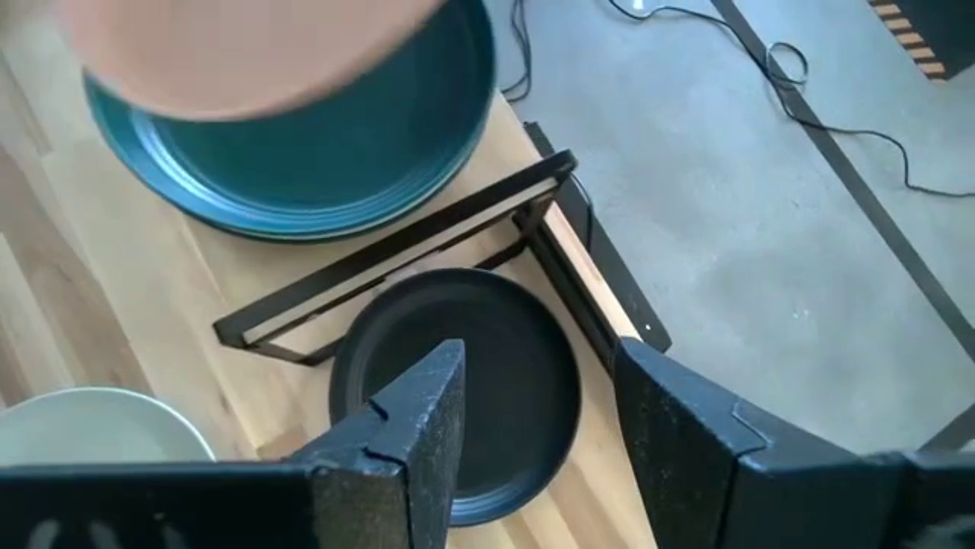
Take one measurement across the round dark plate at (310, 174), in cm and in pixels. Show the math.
Real size ~ 16.9 cm
Edge pixels: (137, 174), (491, 97)
Apparent size = sqrt((491 - 137)**2 + (174 - 97)**2) = 362 px
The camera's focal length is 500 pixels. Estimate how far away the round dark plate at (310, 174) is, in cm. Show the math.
Depth = focal length * real size / apparent size = 500 * 16.9 / 362 = 23.3 cm
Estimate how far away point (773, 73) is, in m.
1.612
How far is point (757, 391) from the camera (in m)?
1.356
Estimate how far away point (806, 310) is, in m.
1.434
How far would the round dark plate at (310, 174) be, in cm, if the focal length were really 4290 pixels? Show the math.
Depth = focal length * real size / apparent size = 4290 * 16.9 / 362 = 200.3 cm
